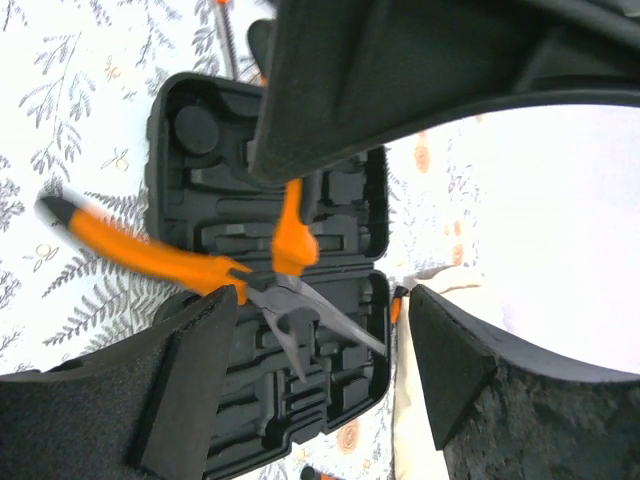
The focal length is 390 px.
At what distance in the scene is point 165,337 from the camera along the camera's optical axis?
92mm

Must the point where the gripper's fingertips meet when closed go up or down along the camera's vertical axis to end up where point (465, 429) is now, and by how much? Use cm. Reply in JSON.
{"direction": "down", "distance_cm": 2.5}

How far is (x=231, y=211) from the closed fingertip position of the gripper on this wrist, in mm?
189

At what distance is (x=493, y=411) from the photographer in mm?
75

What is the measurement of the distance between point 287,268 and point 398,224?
0.363 metres

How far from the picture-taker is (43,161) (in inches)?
9.25

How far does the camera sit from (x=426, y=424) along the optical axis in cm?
48.5

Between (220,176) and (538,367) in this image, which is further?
(220,176)

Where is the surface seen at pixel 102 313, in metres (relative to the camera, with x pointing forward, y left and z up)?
(0.257, 0.146, -0.046)

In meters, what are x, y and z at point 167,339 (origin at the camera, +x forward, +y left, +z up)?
(0.091, 0.036, -0.022)

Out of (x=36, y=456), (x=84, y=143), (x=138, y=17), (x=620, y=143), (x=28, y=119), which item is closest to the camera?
(x=36, y=456)

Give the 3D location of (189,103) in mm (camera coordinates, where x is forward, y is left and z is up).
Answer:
(286, 98, 104)

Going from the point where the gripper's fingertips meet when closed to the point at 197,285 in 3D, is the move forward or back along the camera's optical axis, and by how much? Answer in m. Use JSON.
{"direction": "forward", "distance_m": 0.019}

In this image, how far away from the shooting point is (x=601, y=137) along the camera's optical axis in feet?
2.015

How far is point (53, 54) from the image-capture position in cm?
23.9

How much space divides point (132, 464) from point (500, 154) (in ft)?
2.536

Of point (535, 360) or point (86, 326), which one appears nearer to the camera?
point (535, 360)

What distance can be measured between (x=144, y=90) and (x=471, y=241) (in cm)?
54.1

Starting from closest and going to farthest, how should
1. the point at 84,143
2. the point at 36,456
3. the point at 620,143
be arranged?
the point at 36,456, the point at 84,143, the point at 620,143

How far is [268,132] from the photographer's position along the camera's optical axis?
12.3 cm

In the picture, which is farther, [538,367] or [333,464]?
[333,464]

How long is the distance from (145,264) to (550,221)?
26.09 inches

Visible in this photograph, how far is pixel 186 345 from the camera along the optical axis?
0.096 metres

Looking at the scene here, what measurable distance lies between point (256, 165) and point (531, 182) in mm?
672

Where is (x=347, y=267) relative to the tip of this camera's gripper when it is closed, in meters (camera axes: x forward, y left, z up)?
(0.233, -0.024, -0.004)

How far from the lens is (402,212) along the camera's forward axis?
50.8 centimetres

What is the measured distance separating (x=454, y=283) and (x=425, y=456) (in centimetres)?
22.9
